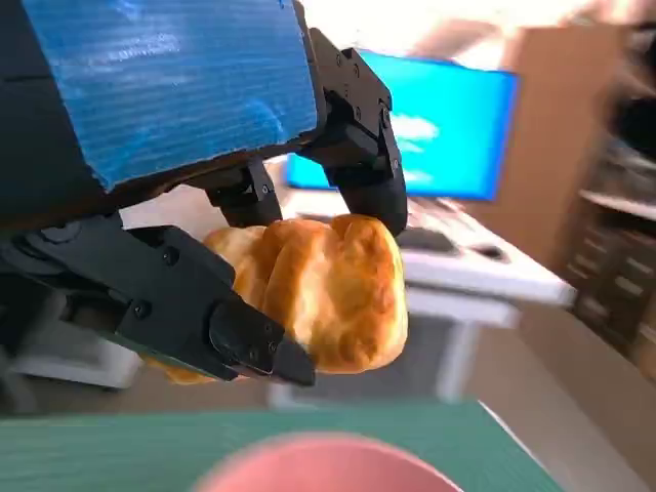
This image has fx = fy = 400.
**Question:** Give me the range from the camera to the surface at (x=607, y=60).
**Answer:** From the lens, the surface at (x=607, y=60) is about 2224 mm away.

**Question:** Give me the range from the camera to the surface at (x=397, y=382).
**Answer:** From the lens, the surface at (x=397, y=382) is about 1301 mm away.

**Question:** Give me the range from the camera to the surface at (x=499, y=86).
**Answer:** From the lens, the surface at (x=499, y=86) is about 970 mm away.

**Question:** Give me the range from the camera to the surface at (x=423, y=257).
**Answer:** From the lens, the surface at (x=423, y=257) is about 969 mm away.

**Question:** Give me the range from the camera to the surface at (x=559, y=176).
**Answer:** From the lens, the surface at (x=559, y=176) is about 2485 mm away.

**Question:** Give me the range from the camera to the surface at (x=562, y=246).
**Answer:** From the lens, the surface at (x=562, y=246) is about 2628 mm away.

